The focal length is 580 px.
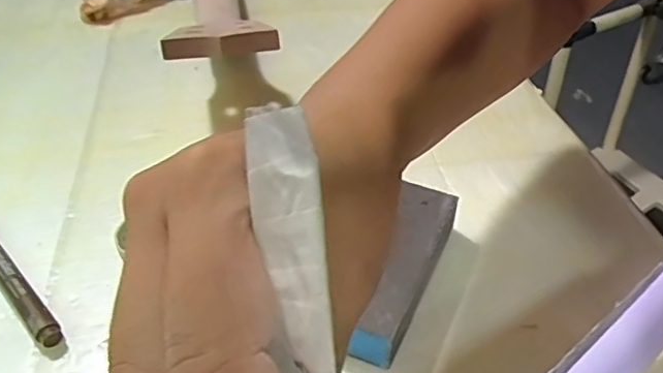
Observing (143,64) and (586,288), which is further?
(143,64)

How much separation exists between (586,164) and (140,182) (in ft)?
1.031

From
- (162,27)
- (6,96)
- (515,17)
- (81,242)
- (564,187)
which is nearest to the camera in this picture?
(515,17)

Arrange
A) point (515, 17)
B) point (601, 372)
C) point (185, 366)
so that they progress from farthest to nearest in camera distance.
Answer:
point (515, 17) > point (601, 372) > point (185, 366)

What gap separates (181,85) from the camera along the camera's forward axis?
0.447 metres

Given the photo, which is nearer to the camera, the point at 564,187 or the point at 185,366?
the point at 185,366

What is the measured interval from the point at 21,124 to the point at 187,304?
0.364 metres

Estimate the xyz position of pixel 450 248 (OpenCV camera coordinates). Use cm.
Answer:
(6.5, 3.4, 31.7)

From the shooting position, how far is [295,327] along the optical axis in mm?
115

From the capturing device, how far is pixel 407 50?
0.700 feet

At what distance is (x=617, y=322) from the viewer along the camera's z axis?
0.207 metres

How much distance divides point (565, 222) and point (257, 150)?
0.880ft

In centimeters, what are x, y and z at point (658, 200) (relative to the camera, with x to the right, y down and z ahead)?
(69.3, 3.1, 119.9)

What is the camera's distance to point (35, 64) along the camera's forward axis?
0.473m

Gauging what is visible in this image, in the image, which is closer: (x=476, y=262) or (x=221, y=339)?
(x=221, y=339)

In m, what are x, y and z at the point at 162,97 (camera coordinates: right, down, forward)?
(-0.123, -0.065, 0.432)

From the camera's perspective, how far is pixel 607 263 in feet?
1.005

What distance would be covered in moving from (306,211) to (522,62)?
7.46 inches

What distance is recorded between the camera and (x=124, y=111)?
0.413 meters

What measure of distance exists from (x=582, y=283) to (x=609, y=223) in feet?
0.183

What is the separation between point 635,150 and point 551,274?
1456 mm

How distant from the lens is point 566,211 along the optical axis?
343mm

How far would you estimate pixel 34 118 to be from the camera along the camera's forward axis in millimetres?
419
